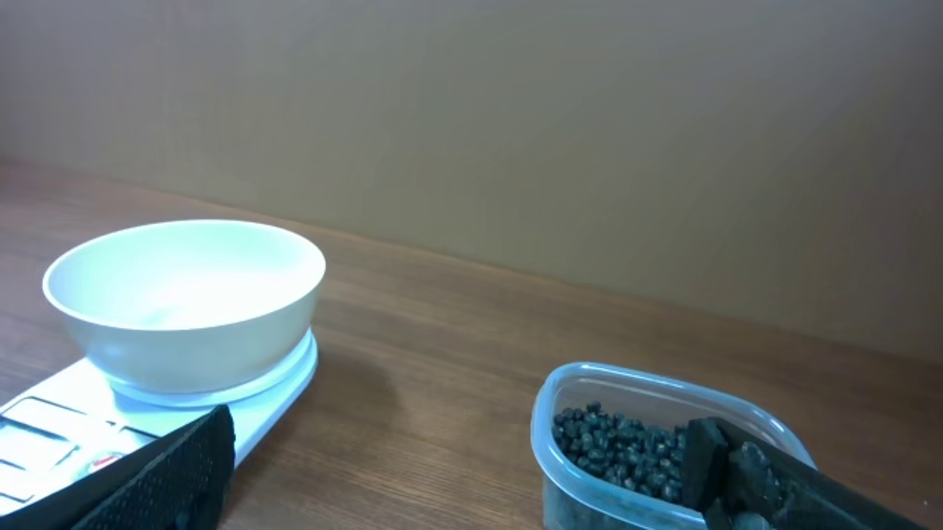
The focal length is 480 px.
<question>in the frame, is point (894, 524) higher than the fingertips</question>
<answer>No.</answer>
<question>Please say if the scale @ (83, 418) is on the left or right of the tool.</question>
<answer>It's left for the scale.</answer>
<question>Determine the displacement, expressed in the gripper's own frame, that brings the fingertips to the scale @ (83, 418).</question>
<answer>Move 9.5 in left, 5.5 in down and 6.1 in forward.</answer>
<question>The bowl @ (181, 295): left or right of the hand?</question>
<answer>The answer is left.</answer>
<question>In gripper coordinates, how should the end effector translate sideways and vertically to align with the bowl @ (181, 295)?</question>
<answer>To center the bowl @ (181, 295) on the tool axis, the gripper moves 9.2 in left and 4.4 in down.</answer>
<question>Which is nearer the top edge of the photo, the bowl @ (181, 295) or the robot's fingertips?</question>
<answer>The bowl @ (181, 295) is closer to the top edge than the robot's fingertips.</answer>
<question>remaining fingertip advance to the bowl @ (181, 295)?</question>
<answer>I'd say 10.5 in.</answer>
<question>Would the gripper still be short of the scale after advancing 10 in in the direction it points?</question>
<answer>no</answer>
